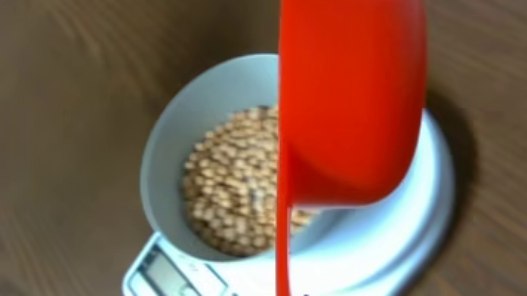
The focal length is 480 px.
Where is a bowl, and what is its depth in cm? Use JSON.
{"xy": [236, 86], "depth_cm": 28.6}
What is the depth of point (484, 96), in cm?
29.7
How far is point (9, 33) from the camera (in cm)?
54.9
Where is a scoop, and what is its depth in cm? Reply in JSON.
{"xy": [351, 42], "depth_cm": 8.8}
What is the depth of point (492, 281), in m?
0.260
